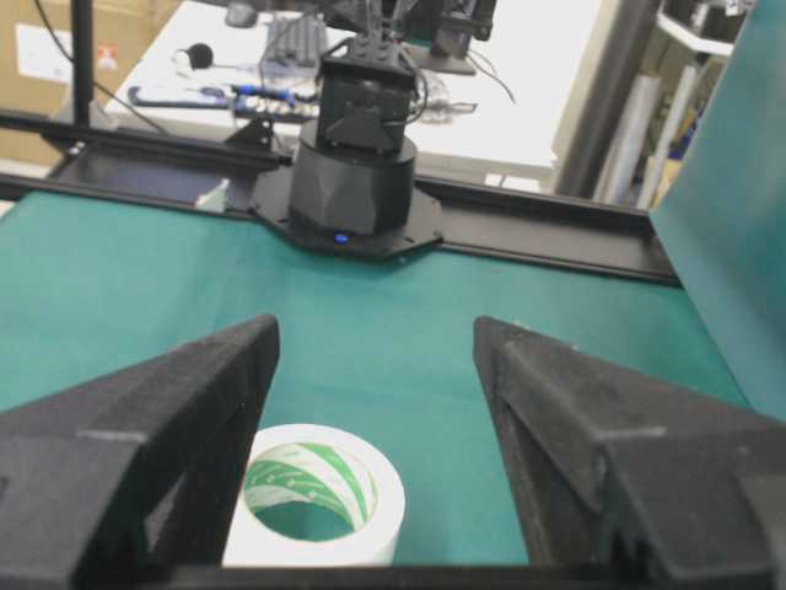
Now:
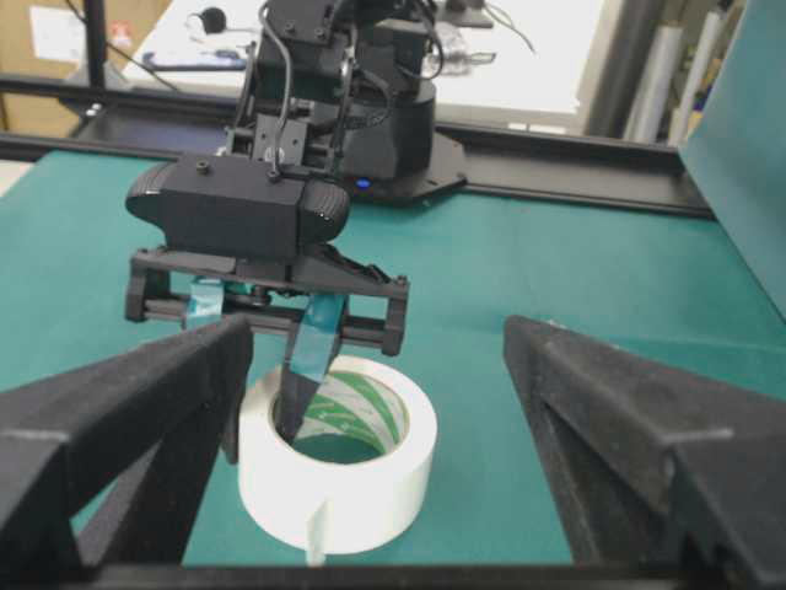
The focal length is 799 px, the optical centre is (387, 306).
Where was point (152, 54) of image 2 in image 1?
[138, 89]
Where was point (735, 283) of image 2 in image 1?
[697, 353]
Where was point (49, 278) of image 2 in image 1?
[26, 327]
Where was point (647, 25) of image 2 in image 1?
[626, 73]
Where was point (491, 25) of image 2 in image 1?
[474, 72]
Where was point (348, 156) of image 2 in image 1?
[328, 210]
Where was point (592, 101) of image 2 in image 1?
[570, 145]
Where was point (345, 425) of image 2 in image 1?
[313, 494]
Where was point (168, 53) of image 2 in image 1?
[154, 88]
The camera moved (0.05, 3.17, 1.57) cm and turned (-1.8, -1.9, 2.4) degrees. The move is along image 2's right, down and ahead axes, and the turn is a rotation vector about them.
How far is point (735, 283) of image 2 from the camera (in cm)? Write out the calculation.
Match in image 1: (697, 353)
Lens distortion: small
Without the rotation = (697, 353) rotated by (1.8, 1.9, -2.4) degrees = (729, 315)
Parallax in y = 315 − 283 = 32 px
Pixels from centre = 315 − 306 = 9 px
Depth = (focal length × move down − pixels from centre × move ahead) / parallax = (799 × 3.17 − 9 × 1.57) / 32 = (2532.83 − 14.13) / 32 = 2518.7 / 32 = 78.7 cm
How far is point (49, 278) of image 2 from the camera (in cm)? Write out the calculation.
Match in image 1: (26, 327)
Lens distortion: small
Without the rotation = (26, 327) rotated by (1.8, 1.9, -2.4) degrees = (58, 316)
Parallax in y = 316 − 278 = 38 px
Pixels from centre = 316 − 306 = 10 px
Depth = (focal length × move down − pixels from centre × move ahead) / parallax = (799 × 3.17 − 10 × 1.57) / 38 = (2532.83 − 15.7) / 38 = 2517.13 / 38 = 66.2 cm
